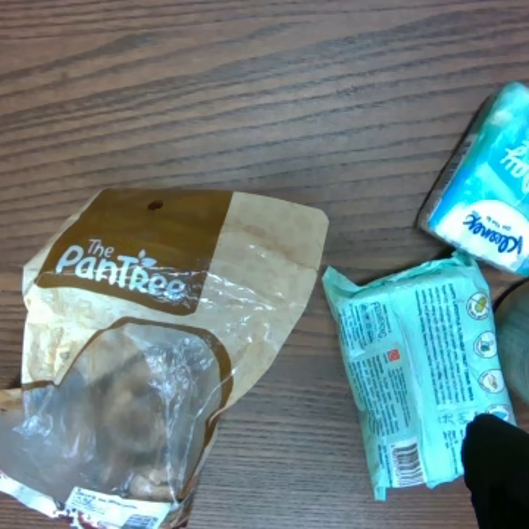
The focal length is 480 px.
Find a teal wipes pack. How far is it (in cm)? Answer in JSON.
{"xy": [526, 156], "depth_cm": 20.9}
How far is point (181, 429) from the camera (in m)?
0.229
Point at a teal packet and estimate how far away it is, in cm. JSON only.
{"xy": [412, 318], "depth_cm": 22.0}
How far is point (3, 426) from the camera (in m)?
0.216
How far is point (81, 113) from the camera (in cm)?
25.4
